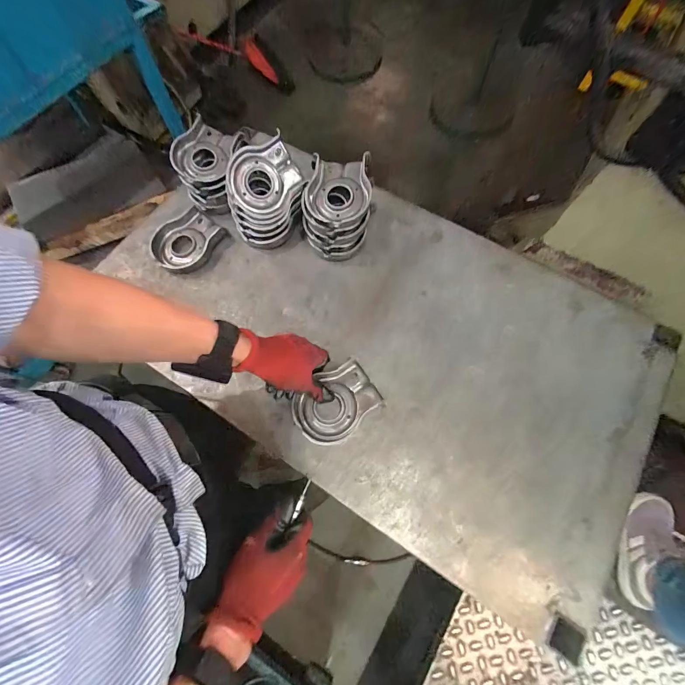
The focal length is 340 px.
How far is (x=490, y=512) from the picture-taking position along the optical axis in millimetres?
457

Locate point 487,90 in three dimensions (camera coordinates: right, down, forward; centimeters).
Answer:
(56.1, -97.5, 129.5)

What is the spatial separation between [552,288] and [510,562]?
425mm

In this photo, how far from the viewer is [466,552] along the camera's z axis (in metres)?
0.439

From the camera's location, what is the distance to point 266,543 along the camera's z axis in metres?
0.372

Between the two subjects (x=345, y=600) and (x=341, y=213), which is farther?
(x=345, y=600)

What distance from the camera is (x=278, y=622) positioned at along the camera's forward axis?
1.091 m

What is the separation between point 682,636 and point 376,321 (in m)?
0.831

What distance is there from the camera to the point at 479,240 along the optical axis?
598 millimetres

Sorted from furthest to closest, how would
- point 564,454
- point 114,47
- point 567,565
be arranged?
point 114,47 > point 564,454 > point 567,565

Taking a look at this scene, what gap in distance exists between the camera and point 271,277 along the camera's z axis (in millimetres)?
586

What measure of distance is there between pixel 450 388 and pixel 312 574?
37.81 inches

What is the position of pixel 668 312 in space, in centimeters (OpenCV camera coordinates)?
(57.0, -5.3, 58.6)

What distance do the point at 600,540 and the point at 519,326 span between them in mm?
311

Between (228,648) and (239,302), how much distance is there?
0.440 m

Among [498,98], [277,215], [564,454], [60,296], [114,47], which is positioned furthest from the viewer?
[498,98]

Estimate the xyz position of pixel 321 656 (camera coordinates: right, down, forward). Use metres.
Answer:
(-0.064, 0.963, 1.027)

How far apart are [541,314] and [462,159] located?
1.172m

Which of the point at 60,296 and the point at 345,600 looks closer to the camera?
the point at 60,296

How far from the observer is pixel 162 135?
156.2 cm

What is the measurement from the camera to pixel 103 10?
884 millimetres

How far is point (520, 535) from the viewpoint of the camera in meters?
0.445

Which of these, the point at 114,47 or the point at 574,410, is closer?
the point at 574,410
